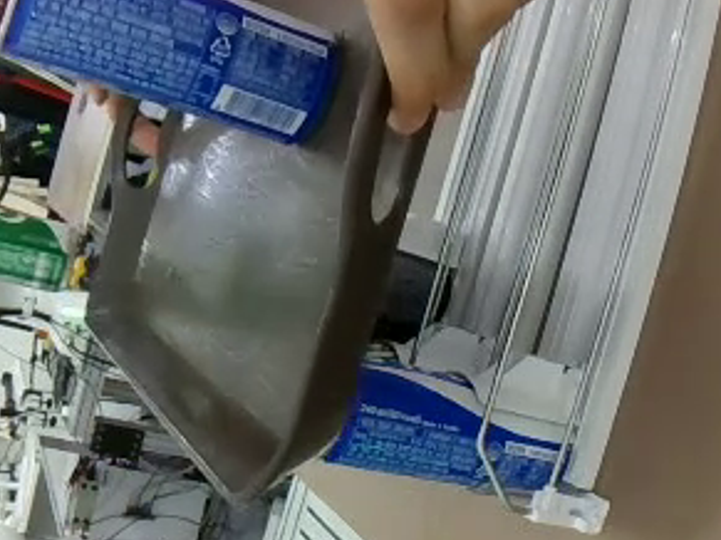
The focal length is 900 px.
Camera-to-point (499, 481) range?
Answer: The distance between the camera and point (499, 481) comes out to 0.406 m.
What's the camera depth reading for point (6, 442)?
Answer: By my estimate, point (6, 442) is 2.757 m from the camera.
Can you tell how far point (685, 523) is from the camera?
Answer: In camera coordinates, point (685, 523) has a depth of 0.371 m.
Depth check: is point (491, 65) in front of point (182, 536) from the camera's point of view?
Answer: yep
Which of these two is further from the camera: point (608, 414), point (355, 521)?
Answer: As for point (608, 414) and point (355, 521), the farther away is point (355, 521).
